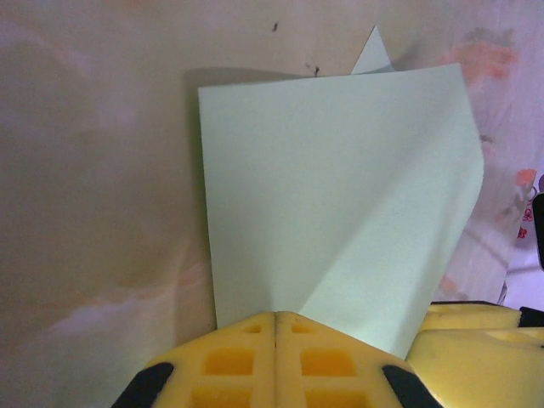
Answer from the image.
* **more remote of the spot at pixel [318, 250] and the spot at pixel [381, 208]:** spot at pixel [381, 208]
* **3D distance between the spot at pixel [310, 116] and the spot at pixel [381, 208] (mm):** 58
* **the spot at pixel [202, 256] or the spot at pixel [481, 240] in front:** spot at pixel [202, 256]
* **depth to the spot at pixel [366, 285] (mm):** 132
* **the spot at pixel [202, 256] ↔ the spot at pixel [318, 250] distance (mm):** 42
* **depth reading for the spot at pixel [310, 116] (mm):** 84
